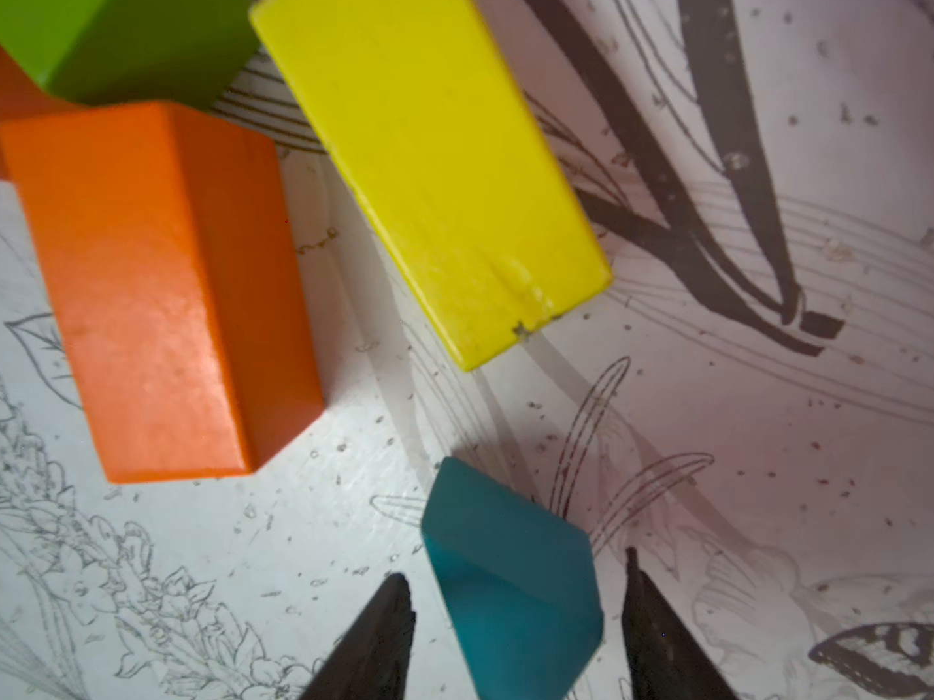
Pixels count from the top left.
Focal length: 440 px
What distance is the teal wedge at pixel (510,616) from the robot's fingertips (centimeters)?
1.1 cm

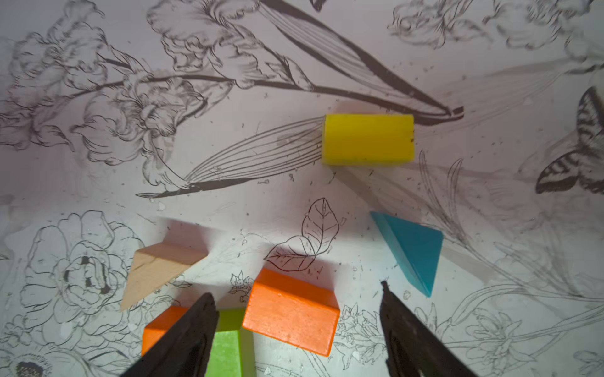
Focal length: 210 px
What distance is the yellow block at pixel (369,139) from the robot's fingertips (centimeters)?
10.6 cm

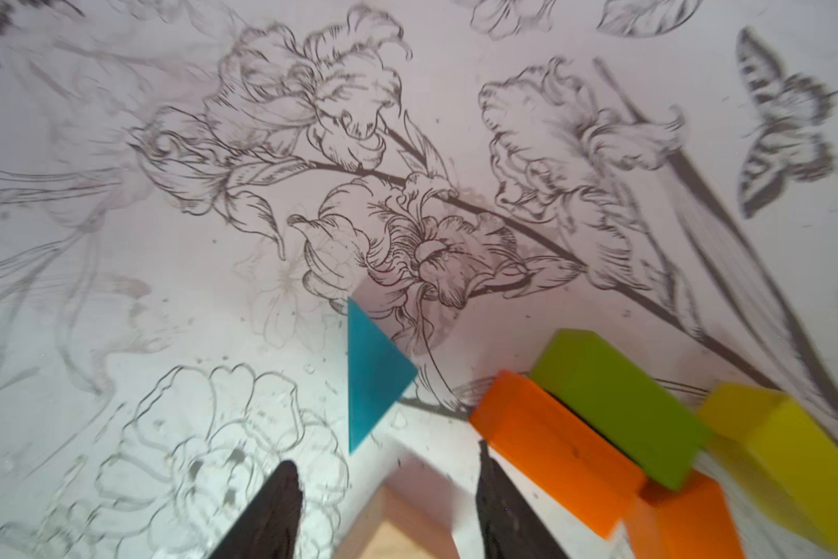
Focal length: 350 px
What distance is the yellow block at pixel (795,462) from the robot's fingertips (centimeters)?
18.5 cm

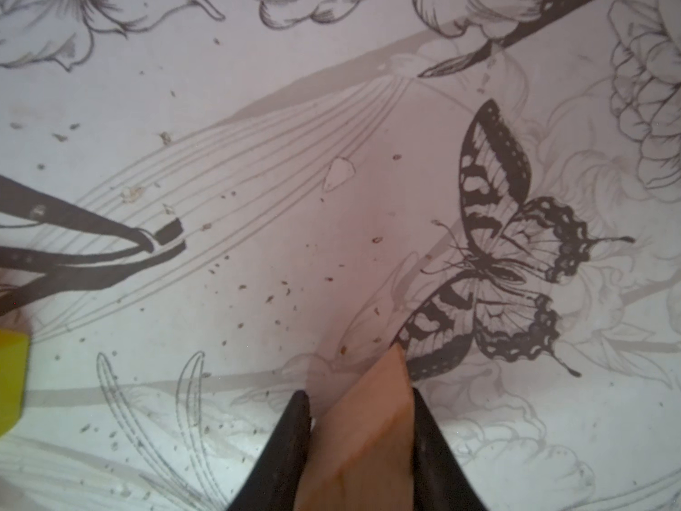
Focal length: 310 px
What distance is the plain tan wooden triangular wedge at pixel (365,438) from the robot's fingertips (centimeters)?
2.2 cm

